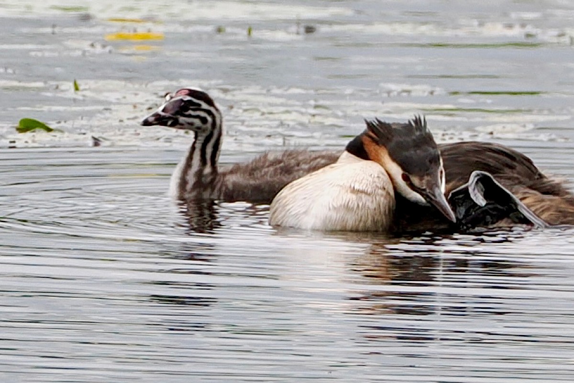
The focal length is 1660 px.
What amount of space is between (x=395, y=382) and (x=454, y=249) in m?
2.78

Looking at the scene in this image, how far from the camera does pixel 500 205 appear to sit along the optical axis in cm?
889

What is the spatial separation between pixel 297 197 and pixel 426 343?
300cm

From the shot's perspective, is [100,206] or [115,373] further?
[100,206]

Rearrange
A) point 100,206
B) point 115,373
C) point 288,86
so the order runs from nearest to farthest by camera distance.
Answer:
point 115,373 → point 100,206 → point 288,86

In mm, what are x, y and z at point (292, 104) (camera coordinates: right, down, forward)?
(50, -732, 13953)

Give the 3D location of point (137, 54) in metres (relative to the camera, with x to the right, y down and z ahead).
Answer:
(-1.59, -1.45, 17.66)

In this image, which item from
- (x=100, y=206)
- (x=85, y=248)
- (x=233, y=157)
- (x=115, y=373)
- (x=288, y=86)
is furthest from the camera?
(x=288, y=86)

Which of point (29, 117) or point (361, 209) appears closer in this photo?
point (361, 209)

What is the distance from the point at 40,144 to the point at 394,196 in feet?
13.2

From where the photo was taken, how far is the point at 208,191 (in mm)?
10680

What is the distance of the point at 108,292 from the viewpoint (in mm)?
6781

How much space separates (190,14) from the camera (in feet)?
71.0

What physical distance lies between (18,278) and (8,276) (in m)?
0.08

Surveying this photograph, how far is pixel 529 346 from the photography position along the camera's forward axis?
5.95m

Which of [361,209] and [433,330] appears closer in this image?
[433,330]

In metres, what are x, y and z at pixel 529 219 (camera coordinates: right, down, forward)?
(1.28, 0.15, 8.78)

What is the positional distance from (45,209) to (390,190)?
1.98m

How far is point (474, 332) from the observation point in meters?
6.12

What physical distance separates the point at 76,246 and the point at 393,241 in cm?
159

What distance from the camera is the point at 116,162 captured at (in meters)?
11.4

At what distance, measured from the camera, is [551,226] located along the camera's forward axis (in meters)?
8.88

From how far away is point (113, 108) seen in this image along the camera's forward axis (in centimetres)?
1381
